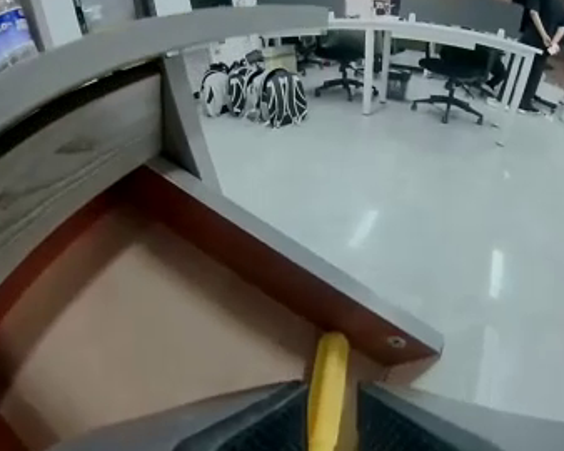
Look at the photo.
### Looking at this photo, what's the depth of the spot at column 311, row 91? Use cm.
Its depth is about 266.0 centimeters.

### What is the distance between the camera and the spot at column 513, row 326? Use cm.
It's about 59.3 centimeters away.

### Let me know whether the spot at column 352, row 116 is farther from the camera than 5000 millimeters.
No.

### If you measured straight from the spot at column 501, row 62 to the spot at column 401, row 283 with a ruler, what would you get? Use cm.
It's about 355.4 centimeters.

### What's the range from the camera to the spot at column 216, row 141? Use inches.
That's 76.8 inches.

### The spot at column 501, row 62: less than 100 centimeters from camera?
No.

